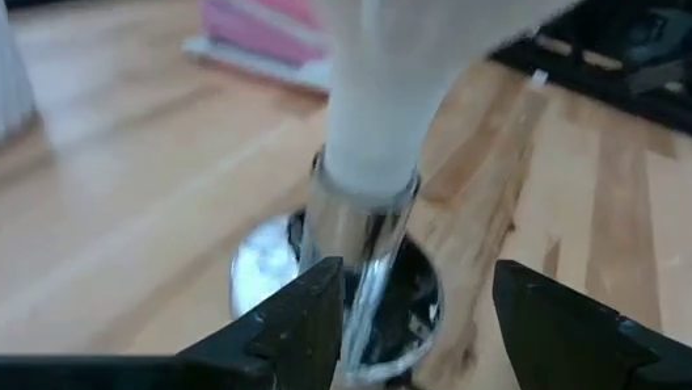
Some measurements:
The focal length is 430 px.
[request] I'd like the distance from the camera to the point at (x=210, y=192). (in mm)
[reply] 247 millimeters
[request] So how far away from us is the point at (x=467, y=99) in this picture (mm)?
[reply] 403 millimeters
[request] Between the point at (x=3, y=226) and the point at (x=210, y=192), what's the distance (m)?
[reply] 0.095 meters
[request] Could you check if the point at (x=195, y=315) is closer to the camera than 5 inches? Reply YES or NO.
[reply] NO
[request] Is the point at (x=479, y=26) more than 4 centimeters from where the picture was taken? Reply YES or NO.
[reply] YES
